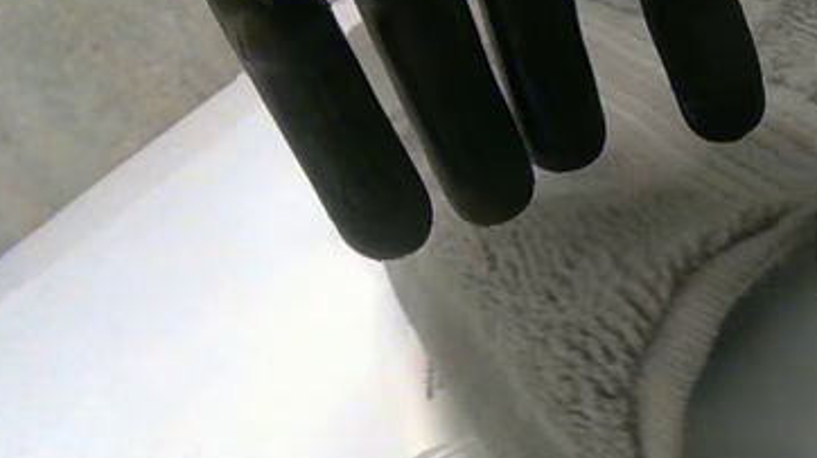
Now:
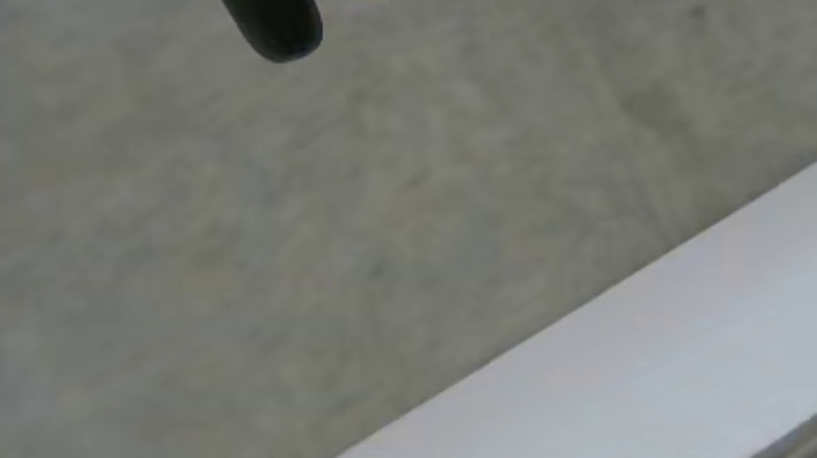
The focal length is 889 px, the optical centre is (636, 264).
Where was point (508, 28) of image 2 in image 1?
out of view
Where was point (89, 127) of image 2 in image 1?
out of view
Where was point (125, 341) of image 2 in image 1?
out of view
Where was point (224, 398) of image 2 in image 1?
[116, 12]
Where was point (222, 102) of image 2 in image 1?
out of view
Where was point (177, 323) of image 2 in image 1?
out of view
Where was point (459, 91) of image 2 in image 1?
out of view
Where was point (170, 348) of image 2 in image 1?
out of view
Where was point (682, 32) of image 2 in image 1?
out of view
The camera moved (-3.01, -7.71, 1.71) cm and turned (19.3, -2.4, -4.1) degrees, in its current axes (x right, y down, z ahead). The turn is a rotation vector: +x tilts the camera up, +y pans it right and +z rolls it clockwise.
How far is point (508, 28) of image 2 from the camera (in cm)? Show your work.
Same point in image 1: out of view, so can't triangulate
Depth ≈ 63.7 cm
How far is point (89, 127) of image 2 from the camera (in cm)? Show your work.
Same point in image 1: out of view, so can't triangulate
Depth ≈ 55.5 cm
